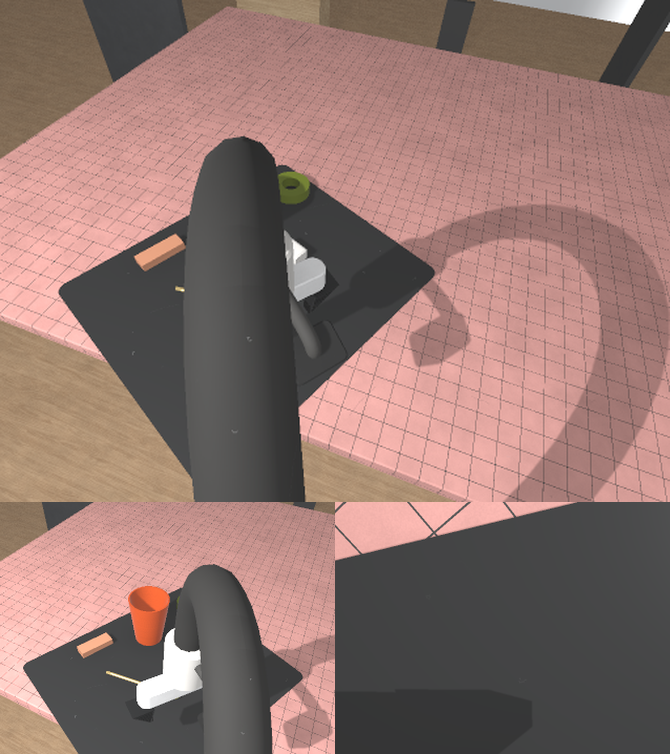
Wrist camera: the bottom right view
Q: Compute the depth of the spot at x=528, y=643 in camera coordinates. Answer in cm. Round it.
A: 17 cm.
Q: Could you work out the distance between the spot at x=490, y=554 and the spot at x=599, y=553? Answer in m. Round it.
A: 0.04 m.
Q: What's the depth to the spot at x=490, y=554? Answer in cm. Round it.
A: 16 cm.
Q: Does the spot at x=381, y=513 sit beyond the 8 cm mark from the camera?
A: Yes.
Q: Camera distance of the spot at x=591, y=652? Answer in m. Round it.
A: 0.17 m.
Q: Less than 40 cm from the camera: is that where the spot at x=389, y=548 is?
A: Yes.
